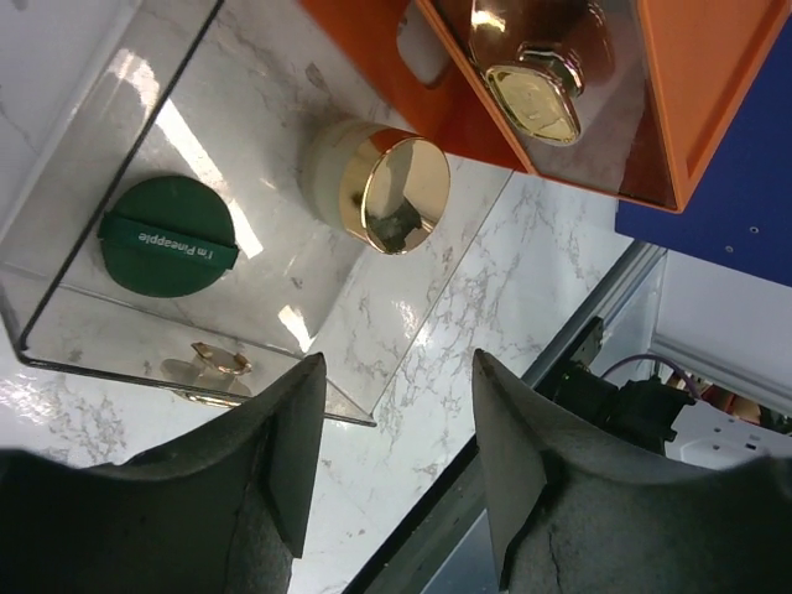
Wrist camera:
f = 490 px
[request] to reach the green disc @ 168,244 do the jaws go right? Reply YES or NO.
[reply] NO
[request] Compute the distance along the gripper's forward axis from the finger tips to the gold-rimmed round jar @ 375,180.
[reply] About 8.8 centimeters
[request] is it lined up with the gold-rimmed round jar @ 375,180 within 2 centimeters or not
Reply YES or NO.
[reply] YES
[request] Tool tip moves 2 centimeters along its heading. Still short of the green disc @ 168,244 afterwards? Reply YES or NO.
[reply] YES
